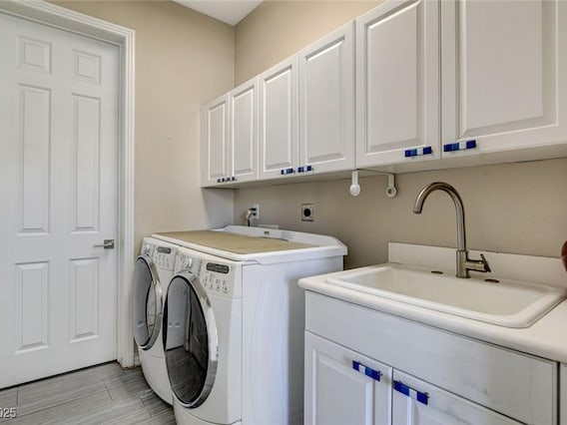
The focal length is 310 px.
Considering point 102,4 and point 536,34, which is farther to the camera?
point 102,4

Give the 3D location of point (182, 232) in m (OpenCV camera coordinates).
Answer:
(-0.81, 0.16, 2.45)

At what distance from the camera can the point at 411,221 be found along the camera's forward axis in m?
1.53

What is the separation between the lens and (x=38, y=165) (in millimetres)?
2056

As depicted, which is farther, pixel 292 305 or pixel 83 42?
pixel 83 42

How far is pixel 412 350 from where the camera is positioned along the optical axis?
0.87 metres

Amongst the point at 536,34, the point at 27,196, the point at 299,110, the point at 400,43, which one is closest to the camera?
the point at 536,34

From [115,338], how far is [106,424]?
780mm

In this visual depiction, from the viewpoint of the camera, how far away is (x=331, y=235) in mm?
1941

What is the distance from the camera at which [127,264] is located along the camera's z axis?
228cm

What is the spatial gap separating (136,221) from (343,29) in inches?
75.4

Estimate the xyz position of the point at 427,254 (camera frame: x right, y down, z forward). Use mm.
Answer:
(674, 198, 1447)

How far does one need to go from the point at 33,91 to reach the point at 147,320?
171 centimetres

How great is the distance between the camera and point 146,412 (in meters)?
1.75

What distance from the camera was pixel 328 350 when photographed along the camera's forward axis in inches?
44.1

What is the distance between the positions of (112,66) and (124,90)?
0.23m

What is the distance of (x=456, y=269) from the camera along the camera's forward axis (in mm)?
1270

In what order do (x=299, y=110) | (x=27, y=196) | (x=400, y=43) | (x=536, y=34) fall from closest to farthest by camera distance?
(x=536, y=34) → (x=400, y=43) → (x=299, y=110) → (x=27, y=196)

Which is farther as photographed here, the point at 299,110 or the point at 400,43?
the point at 299,110

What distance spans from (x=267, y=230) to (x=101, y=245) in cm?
125

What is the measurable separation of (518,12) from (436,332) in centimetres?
96

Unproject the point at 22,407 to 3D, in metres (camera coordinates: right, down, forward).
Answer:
(-1.52, 1.14, 1.77)

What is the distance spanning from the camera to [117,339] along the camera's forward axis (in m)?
2.32
